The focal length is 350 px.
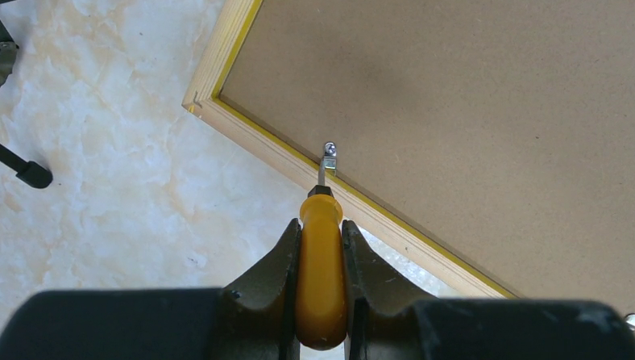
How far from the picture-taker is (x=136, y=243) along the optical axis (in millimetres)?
289

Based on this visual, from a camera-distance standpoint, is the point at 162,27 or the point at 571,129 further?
the point at 162,27

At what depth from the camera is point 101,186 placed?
0.278 meters

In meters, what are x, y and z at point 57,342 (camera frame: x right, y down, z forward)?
(-0.024, 0.015, 0.032)

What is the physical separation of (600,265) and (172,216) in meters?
0.290

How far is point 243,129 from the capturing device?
215 mm

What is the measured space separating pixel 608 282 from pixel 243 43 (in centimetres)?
26.0

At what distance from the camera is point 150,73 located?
0.237 meters

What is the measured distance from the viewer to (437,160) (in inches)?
8.01

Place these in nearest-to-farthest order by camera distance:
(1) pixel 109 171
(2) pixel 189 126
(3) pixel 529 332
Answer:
(3) pixel 529 332
(2) pixel 189 126
(1) pixel 109 171

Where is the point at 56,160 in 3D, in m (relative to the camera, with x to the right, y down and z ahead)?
(-0.209, -0.016, 0.280)

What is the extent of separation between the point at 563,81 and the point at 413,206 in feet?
0.338

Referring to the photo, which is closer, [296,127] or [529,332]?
[529,332]

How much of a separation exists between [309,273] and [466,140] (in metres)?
0.136

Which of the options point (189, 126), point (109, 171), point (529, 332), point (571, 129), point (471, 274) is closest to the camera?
point (529, 332)

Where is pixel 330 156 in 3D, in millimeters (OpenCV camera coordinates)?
(8, -15, 216)

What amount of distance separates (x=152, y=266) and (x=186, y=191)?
0.272 feet

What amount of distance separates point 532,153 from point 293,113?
5.45 inches

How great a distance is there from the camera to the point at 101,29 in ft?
0.769

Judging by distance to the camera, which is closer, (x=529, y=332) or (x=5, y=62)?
(x=529, y=332)

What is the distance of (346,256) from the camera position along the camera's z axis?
11.1cm

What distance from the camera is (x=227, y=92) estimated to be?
0.218 metres

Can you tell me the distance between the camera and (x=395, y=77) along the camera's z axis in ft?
0.635
